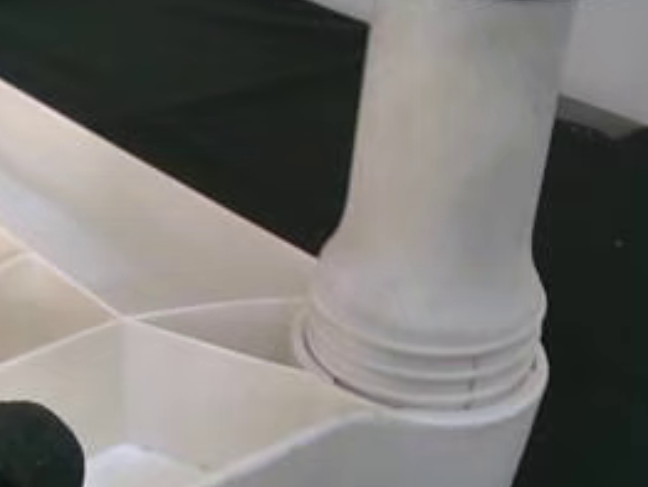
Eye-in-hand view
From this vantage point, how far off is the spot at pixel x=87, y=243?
Roughly 313 millimeters.
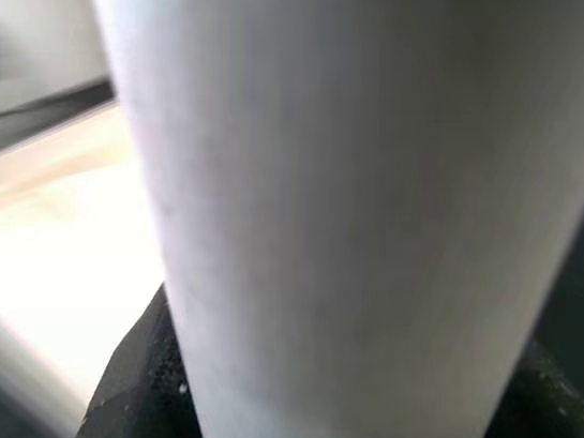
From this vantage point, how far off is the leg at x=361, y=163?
Roughly 44 millimeters.
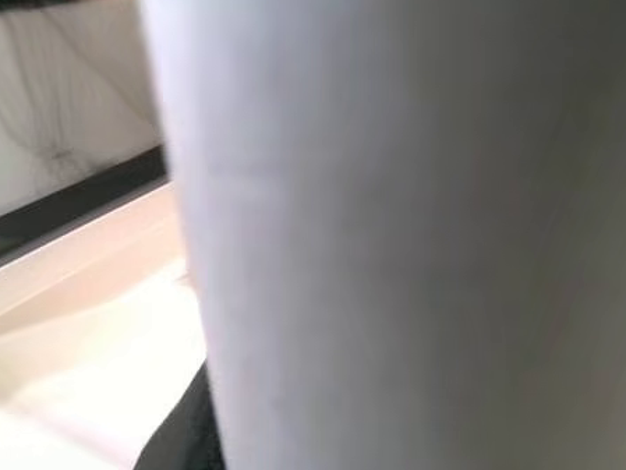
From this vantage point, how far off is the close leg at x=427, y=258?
Roughly 47 millimeters.
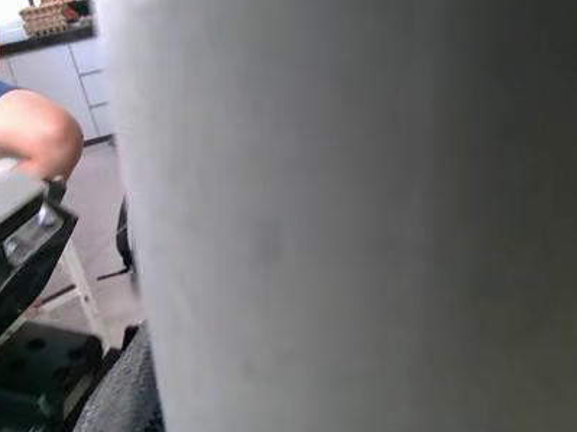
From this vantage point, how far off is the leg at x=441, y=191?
Roughly 45 millimeters.
